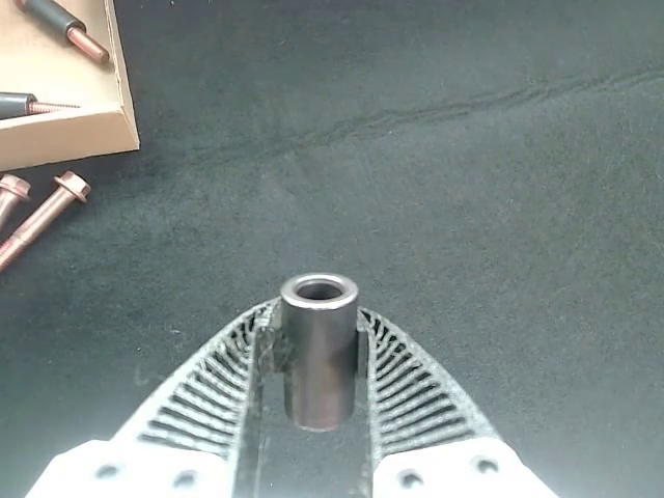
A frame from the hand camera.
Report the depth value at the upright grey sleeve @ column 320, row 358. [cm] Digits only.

11.6

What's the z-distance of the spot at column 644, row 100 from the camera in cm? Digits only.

40.0

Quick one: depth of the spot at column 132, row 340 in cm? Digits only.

26.7

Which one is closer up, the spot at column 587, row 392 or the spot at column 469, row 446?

spot at column 469, row 446

